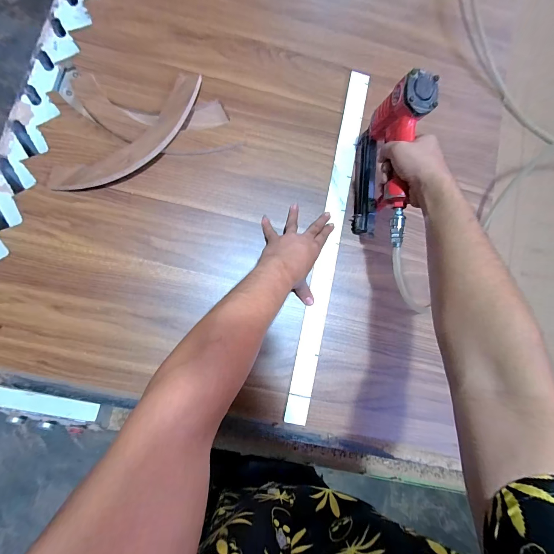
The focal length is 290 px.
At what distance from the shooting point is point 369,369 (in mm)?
550

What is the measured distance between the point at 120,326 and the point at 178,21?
626 millimetres

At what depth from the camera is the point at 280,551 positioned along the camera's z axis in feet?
0.923

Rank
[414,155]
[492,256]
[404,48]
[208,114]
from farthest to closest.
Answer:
1. [404,48]
2. [208,114]
3. [414,155]
4. [492,256]

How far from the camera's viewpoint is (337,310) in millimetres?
559

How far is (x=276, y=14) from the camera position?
61.6cm

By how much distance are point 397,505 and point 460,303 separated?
1494 mm

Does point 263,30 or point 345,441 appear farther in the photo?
point 263,30

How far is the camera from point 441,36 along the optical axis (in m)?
0.646

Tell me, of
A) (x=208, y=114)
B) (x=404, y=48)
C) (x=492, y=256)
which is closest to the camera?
(x=492, y=256)

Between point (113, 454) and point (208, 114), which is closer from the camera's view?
point (113, 454)

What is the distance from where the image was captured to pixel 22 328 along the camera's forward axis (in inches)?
19.45

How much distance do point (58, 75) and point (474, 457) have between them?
913mm

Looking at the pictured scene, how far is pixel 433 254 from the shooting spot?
37.4 centimetres

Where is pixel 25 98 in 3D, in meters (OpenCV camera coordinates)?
(-0.502, -0.357, 0.570)

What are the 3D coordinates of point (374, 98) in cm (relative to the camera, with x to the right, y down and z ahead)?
(20.7, -38.0, 60.9)

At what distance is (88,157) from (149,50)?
25.8 cm

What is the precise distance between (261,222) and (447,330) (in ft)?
1.200

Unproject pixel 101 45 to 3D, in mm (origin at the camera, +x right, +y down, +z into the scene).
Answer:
(-354, -467, 575)

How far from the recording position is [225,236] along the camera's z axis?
55.4 centimetres

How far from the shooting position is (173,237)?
543 mm

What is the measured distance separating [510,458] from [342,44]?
2.490ft
